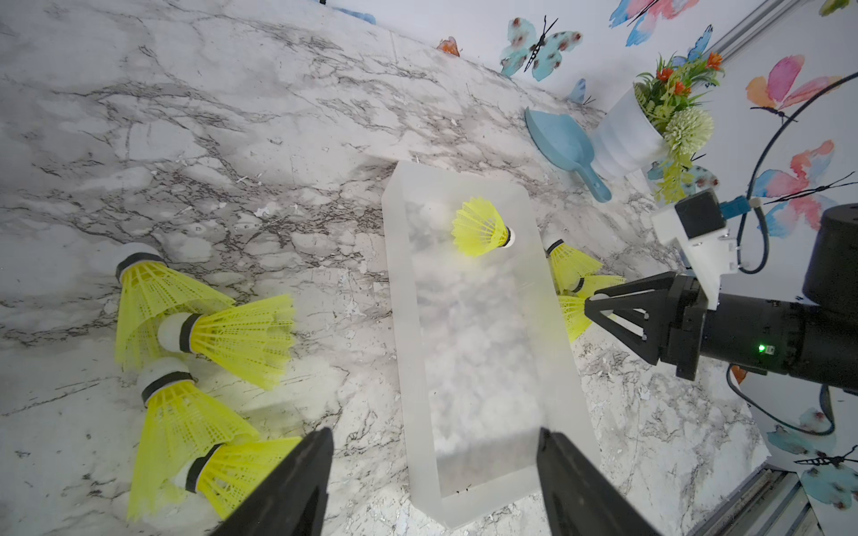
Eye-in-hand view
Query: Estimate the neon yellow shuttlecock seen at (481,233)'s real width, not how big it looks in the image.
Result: 5.7cm
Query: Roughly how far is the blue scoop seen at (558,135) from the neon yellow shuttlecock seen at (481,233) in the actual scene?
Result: 34.5cm
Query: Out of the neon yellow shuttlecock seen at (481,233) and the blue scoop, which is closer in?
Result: The neon yellow shuttlecock
